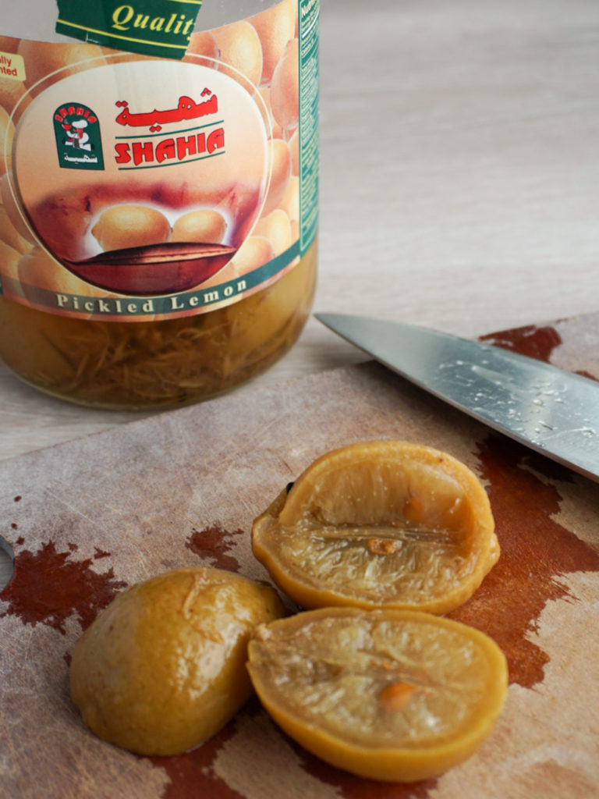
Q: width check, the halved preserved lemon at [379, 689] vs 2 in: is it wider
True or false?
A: false
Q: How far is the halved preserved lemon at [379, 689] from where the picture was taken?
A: Depth: 10.9 in.
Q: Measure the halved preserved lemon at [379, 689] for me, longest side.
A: Around 2.0 in long.
